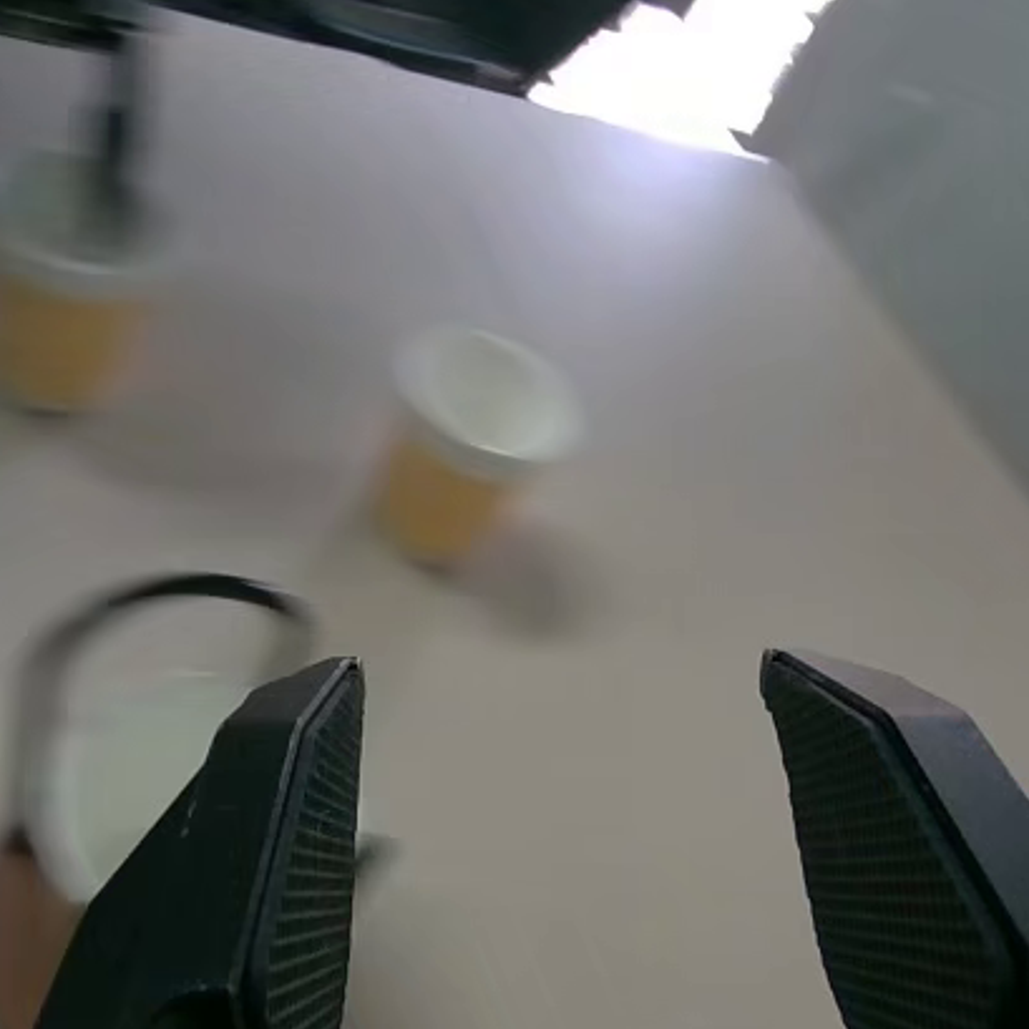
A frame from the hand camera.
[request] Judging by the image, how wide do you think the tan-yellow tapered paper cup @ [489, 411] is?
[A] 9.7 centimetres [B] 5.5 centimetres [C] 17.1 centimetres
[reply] [A] 9.7 centimetres
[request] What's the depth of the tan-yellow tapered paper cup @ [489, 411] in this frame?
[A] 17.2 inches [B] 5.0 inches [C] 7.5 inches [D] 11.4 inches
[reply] [A] 17.2 inches
